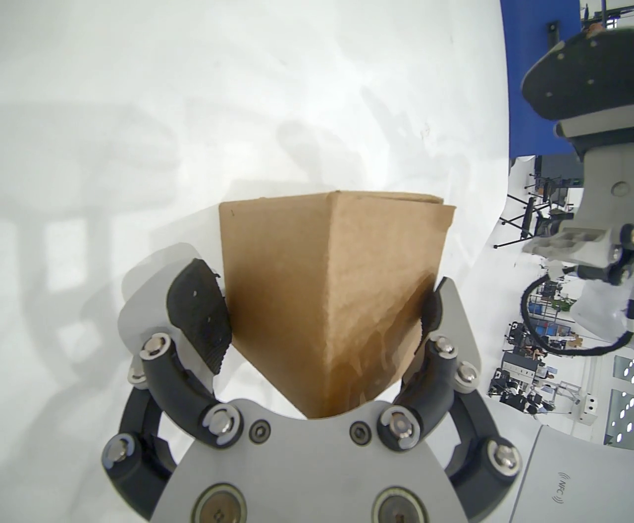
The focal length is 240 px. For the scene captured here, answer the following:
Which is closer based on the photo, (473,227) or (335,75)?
(335,75)

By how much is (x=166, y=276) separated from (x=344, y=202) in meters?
0.075

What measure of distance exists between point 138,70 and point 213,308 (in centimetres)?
10.4

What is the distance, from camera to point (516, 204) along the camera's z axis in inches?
138.57

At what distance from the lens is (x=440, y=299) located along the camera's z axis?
0.320 ft

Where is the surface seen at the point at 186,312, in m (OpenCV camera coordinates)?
(-0.045, 0.017, 0.087)

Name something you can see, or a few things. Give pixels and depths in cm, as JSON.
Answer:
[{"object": "carton", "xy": [331, 268], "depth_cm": 6.6}]

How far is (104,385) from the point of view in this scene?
99 mm

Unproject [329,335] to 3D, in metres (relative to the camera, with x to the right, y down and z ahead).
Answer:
(0.006, 0.021, 0.072)

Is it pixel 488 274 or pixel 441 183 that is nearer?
pixel 441 183

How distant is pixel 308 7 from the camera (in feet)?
0.438

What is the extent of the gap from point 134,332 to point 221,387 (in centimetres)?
7.8

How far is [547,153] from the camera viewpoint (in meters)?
0.491

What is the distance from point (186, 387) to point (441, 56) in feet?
1.230

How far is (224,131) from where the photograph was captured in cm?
11.5

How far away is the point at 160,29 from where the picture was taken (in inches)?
3.56

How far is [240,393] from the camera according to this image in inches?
5.75

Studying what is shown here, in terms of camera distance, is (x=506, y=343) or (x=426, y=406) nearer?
(x=426, y=406)
